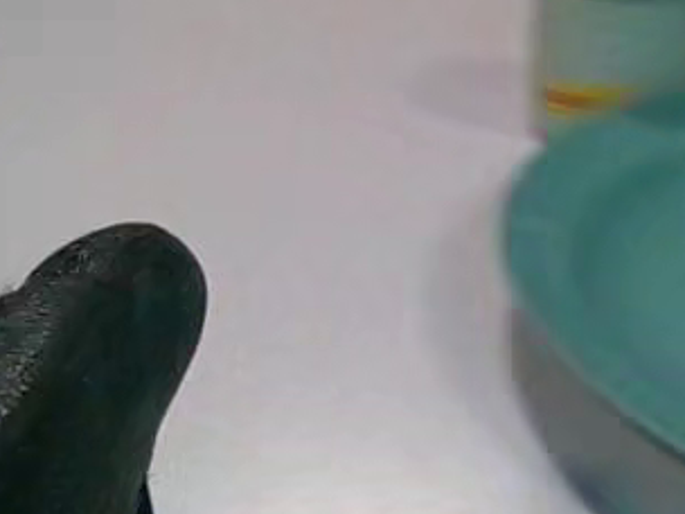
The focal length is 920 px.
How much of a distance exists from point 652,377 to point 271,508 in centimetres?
11.1

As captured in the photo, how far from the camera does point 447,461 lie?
255mm

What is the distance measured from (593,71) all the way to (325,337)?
163 millimetres

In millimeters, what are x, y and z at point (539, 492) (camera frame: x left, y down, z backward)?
(-53, 63, -243)

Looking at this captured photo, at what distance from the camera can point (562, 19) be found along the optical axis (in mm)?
362

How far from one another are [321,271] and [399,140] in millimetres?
106

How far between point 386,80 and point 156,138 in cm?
12.1

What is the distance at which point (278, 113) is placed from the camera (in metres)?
0.446

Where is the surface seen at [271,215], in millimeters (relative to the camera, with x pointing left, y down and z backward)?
(28, -17, -369)

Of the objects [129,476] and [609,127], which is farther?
[609,127]

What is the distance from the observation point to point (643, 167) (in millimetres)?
340

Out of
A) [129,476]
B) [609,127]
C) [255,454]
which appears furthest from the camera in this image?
[609,127]

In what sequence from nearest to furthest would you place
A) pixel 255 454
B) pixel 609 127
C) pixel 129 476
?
pixel 129 476 → pixel 255 454 → pixel 609 127

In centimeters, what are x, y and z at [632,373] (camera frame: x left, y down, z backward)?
(-7.9, 3.2, -24.5)

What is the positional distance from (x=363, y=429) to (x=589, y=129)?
6.03 inches

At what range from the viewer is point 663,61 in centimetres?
35.9

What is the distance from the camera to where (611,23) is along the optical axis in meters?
0.350

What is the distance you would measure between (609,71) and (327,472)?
207 mm

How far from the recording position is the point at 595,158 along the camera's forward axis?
1.097ft

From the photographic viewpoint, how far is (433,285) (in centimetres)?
31.9

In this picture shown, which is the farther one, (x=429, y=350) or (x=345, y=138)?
(x=345, y=138)

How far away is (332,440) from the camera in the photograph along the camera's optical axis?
0.870 feet
